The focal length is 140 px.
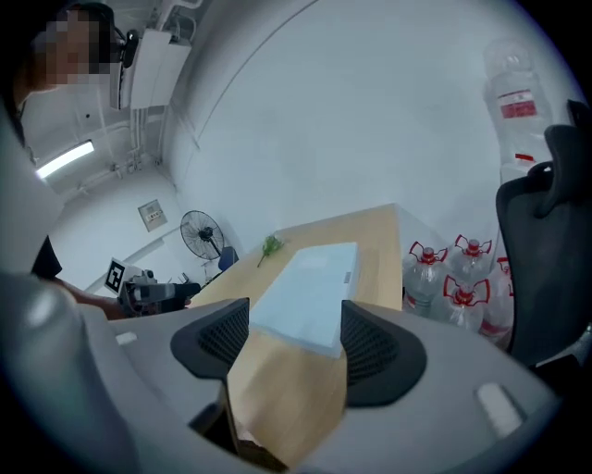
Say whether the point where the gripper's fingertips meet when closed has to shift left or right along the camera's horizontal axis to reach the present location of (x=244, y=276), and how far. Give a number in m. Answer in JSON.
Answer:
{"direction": "left", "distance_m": 0.268}

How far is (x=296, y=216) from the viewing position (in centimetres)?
118.6

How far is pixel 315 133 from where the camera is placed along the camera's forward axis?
778mm

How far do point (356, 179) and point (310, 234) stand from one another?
460 mm

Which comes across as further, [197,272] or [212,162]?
[197,272]

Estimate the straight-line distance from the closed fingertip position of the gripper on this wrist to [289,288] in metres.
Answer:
0.32

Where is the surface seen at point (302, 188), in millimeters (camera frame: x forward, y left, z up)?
(1031, -64, 341)

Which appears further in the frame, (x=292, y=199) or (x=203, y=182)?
(x=203, y=182)

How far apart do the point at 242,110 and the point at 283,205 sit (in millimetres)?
920

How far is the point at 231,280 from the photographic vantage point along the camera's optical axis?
770mm

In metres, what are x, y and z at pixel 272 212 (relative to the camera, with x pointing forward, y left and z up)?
(1.317, 0.202, 0.199)

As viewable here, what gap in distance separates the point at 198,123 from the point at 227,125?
645mm

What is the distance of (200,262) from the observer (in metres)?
3.12

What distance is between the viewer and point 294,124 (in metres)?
0.81

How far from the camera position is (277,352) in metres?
0.28

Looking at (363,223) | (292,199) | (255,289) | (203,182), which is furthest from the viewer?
(203,182)

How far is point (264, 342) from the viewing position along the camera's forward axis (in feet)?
1.03

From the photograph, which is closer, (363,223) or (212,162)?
(363,223)

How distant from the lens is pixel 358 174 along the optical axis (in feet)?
2.54

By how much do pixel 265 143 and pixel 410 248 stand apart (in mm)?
1316

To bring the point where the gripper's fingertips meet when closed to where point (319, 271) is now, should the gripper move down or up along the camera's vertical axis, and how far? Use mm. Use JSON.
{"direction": "down", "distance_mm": 67}

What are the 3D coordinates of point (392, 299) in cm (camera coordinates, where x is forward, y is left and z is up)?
(28.0, -24.0, -16.1)

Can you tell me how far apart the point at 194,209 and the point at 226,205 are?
1.27 meters

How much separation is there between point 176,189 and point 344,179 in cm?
355.4

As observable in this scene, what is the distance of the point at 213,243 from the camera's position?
2079 mm

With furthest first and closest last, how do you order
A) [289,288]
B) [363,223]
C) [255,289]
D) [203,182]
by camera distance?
[203,182] → [363,223] → [255,289] → [289,288]

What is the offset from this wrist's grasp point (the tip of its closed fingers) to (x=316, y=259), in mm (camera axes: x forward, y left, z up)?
(382, -89, -41)
